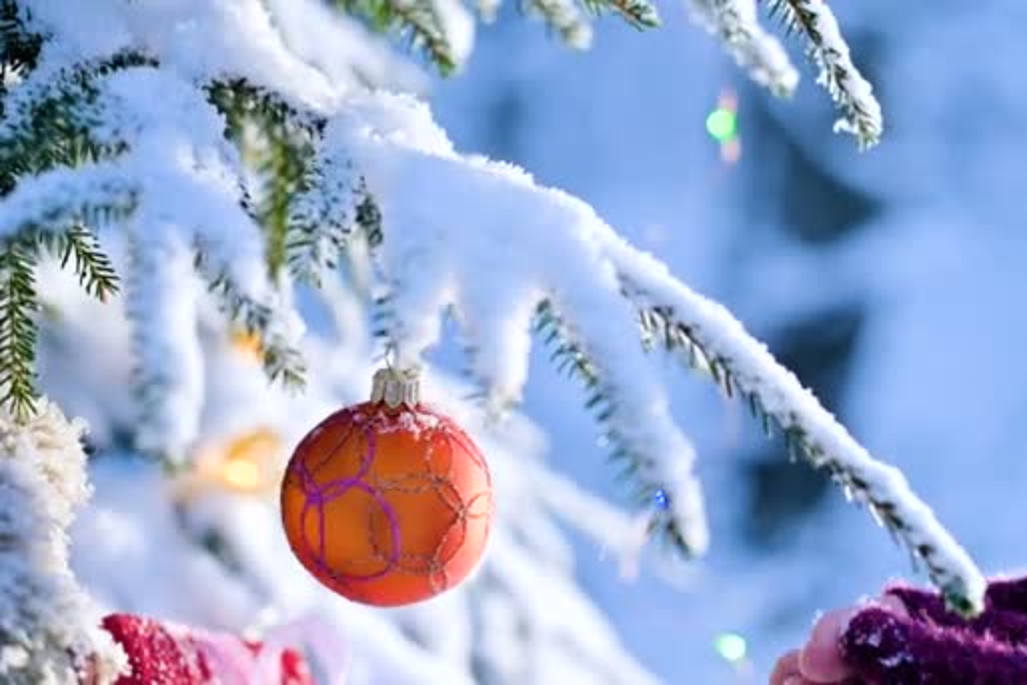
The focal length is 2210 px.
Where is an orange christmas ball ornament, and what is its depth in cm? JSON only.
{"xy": [387, 499], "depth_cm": 79.1}
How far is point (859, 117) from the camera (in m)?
0.779
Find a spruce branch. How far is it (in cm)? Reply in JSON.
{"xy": [819, 449], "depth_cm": 63.2}
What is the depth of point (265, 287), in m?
0.630
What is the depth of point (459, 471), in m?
0.801
